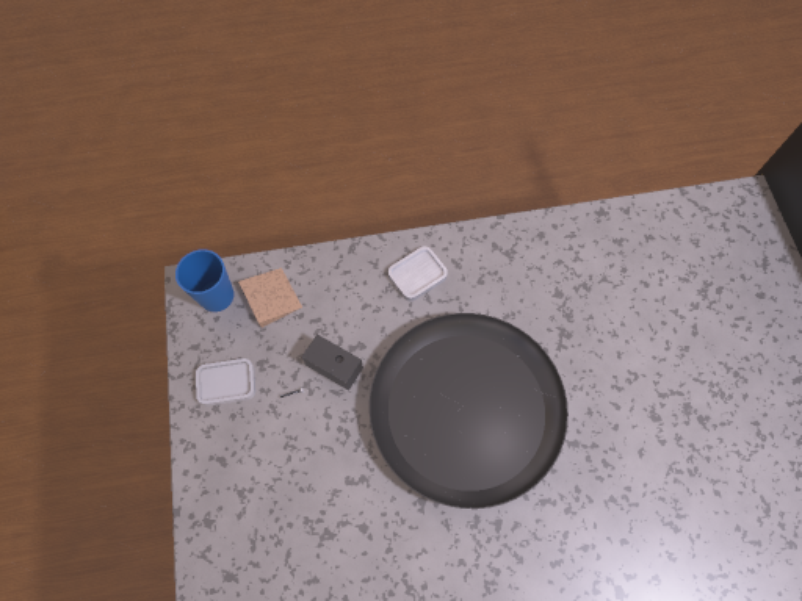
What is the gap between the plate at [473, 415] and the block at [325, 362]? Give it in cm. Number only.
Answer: 2
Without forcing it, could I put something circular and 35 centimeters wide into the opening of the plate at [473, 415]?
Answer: No
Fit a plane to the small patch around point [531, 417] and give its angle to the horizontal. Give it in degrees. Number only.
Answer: 0
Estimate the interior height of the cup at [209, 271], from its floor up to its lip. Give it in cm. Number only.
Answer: 8
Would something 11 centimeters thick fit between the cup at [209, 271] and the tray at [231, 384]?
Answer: No
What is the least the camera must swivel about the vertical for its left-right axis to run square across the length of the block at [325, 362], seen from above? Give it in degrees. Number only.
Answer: 59
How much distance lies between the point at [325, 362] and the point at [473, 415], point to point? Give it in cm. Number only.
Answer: 20
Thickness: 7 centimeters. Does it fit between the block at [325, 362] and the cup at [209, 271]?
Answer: Yes
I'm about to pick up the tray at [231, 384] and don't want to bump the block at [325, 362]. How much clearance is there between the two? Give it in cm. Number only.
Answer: 7
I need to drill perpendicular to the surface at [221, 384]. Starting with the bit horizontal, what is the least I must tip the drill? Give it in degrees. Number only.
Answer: 90
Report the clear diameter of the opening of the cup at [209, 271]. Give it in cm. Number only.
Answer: 6
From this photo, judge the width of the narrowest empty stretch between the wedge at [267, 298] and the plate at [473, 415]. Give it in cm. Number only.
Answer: 14
